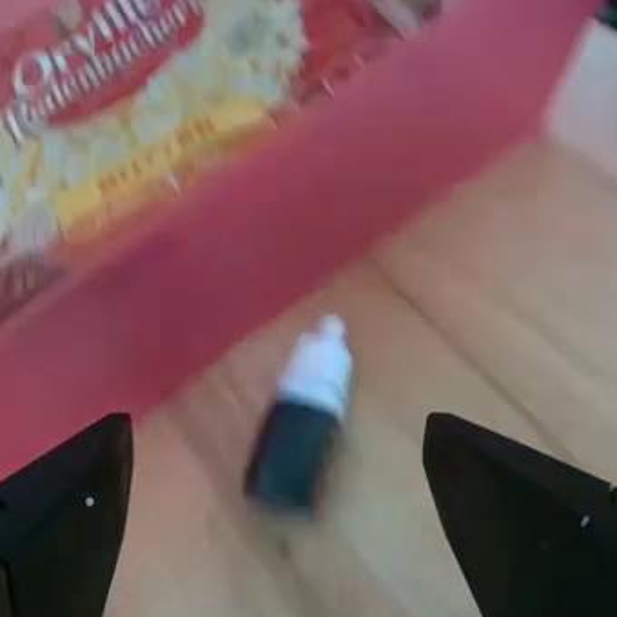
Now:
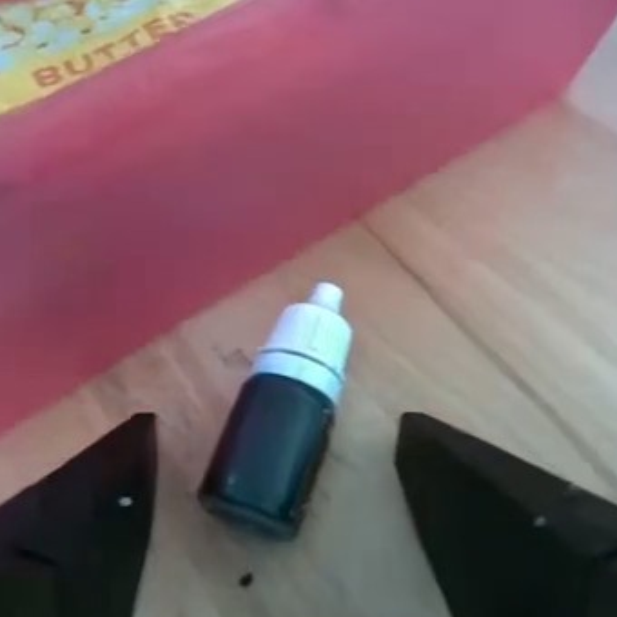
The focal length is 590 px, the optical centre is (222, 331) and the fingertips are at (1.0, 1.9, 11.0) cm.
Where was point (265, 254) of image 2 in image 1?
[286, 297]
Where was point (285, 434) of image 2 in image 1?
[299, 438]
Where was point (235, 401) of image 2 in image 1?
[263, 415]
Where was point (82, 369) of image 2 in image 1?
[156, 398]
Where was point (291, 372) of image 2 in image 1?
[304, 394]
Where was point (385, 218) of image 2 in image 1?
[384, 252]
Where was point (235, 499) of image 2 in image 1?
[265, 491]
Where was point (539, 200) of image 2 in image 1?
[519, 225]
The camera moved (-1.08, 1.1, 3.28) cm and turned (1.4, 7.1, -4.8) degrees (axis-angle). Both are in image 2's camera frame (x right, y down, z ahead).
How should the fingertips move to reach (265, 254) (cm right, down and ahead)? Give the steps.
Match in image 1: (286, 297)
Lens distortion: small
Corrected for the turn = (286, 297) rotated by (-1.4, -7.1, 4.8) degrees = (215, 314)
Shift in y = 314 - 254 = 60 px
Pixels from centre = 314 - 331 = -17 px
Depth = (focal length * move down - pixels from centre * move ahead) / shift = (590 * 1.1 - (-17) * 3.28) / 60 = (649 - (-55.76)) / 60 = 704.76 / 60 = 11.7 cm
Right of the camera = (x - centre x) * depth / focal length = (265 - 222) * 11.7 / 590 = 0.9 cm
Down from the camera = (y - centre y) * depth / focal length = (254 - 331) * 11.7 / 590 = -1.5 cm
From the fingertips = (right, down, depth) - fingertips = (0.9, -1.5, 11.7) - (1.0, 1.9, 11.0) = (-0.1, -3.4, 0.7) cm
Between the fingers? no
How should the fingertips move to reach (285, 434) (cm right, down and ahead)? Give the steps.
Match in image 1: (299, 438)
Lens distortion: small
Corrected for the turn = (299, 438) rotated by (-1.4, -7.1, 4.8) degrees = (216, 455)
Shift in x = 216 - 285 = -69 px
Pixels from centre = 216 - 222 = -6 px
Depth = (focal length * move right - pixels from centre * move ahead) / shift = (590 * (-1.08) - (-6) * 3.28) / (-69) = (-637.2 - (-19.68)) / (-69) = -617.52 / (-69) = 8.9 cm
Right of the camera = (x - centre x) * depth / focal length = (285 - 222) * 8.9 / 590 = 1.0 cm
Down from the camera = (y - centre y) * depth / focal length = (434 - 331) * 8.9 / 590 = 1.6 cm
From the fingertips = (right, down, depth) - fingertips = (1.0, 1.6, 8.9) - (1.0, 1.9, 11.0) = (0.0, -0.3, -2.1) cm
Between the fingers? yes
